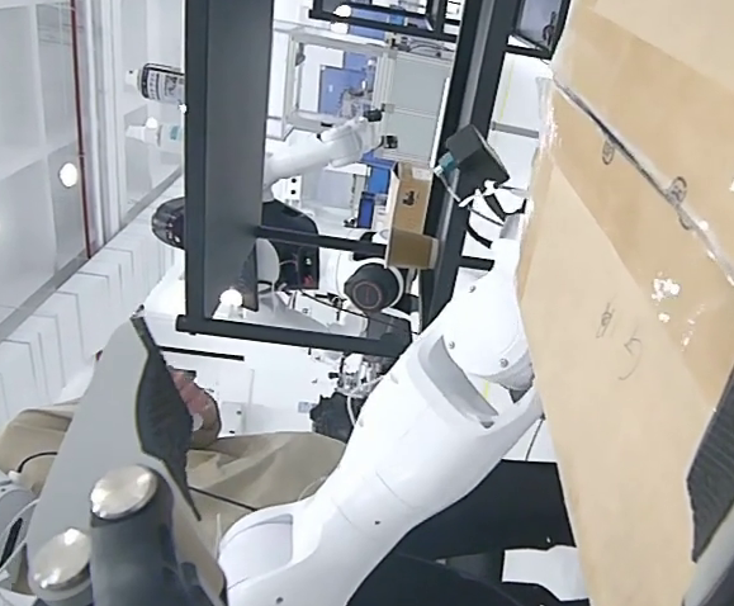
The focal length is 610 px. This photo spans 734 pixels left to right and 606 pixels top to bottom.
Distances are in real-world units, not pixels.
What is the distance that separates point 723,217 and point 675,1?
8.4 cm

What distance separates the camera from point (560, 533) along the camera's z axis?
958mm

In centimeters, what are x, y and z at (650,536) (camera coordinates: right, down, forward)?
(7.7, 6.7, 16.3)

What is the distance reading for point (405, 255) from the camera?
1.007 meters

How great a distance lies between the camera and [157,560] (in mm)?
77

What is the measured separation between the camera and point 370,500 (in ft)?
1.575

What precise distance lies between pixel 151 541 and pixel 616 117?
204 millimetres

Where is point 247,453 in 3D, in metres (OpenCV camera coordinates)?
(-0.179, 0.235, 0.988)

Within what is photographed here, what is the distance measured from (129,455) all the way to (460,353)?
0.377 m

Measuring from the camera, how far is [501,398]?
1.473 ft

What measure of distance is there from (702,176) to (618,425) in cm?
8.6

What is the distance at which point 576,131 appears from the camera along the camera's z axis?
0.263 meters

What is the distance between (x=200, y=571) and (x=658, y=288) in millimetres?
144

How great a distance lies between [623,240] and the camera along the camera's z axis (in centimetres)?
20.4

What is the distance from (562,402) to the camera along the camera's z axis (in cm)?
24.6

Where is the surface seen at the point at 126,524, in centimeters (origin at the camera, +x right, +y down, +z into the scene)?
(-2.9, 2.7, 8.1)

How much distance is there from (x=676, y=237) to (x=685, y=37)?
0.063 metres

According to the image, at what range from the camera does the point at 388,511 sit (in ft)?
1.572
